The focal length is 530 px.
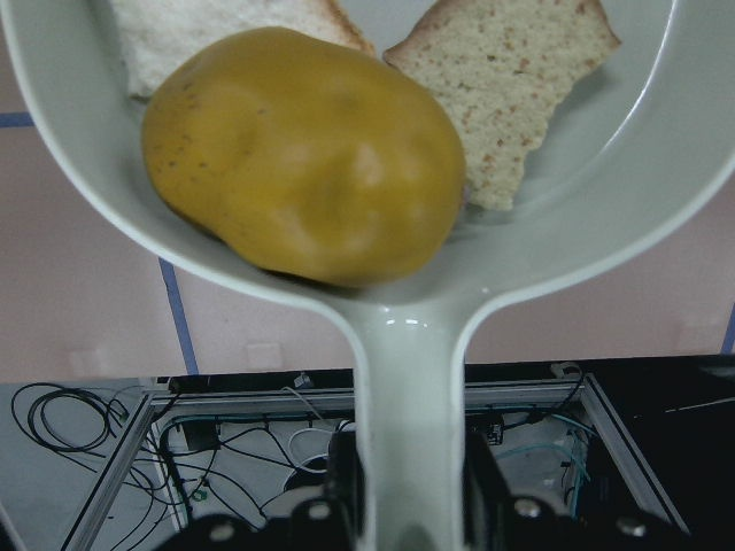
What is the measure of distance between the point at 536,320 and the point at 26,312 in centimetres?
43.6

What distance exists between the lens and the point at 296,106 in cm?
14.3

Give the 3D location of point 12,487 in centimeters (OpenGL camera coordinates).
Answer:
(-110.6, -65.5, -163.7)

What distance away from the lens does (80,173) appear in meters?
0.150

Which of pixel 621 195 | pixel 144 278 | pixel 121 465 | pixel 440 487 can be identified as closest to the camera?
pixel 440 487

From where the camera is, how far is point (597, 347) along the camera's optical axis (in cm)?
47.4

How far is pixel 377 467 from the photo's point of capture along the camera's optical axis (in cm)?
14.8

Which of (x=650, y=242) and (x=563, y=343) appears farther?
(x=563, y=343)

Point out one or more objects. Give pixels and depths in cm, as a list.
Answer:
- white bread slice (185, 47): 19.4 cm
- white dustpan (644, 172): 18.1 cm

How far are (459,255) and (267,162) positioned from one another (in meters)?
0.079

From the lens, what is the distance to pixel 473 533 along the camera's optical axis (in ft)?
0.441

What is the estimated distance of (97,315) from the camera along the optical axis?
45.5cm

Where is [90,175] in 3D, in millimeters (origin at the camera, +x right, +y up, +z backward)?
(-81, 29, -155)

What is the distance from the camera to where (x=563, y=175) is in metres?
0.206

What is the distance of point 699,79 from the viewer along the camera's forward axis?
0.179m

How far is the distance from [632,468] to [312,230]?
1124 millimetres

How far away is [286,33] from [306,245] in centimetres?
6.4

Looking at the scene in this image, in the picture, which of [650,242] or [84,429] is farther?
[84,429]
